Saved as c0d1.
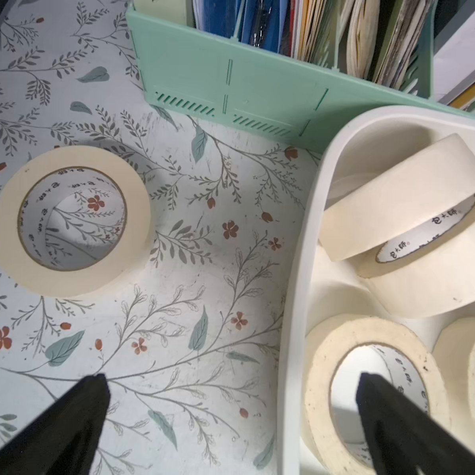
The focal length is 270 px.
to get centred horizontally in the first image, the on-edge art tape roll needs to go left.
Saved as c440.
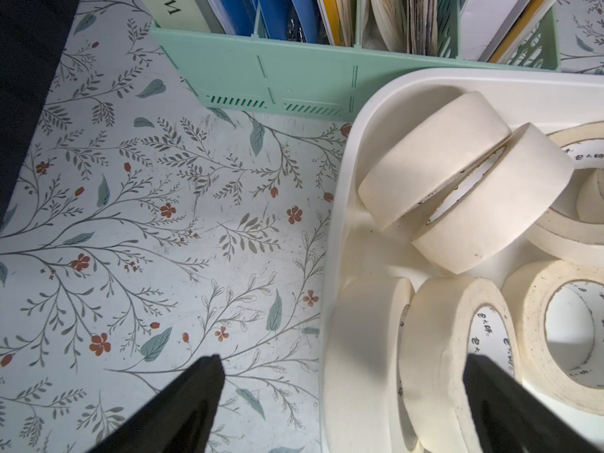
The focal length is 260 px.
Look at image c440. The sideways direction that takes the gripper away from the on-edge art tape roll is left.
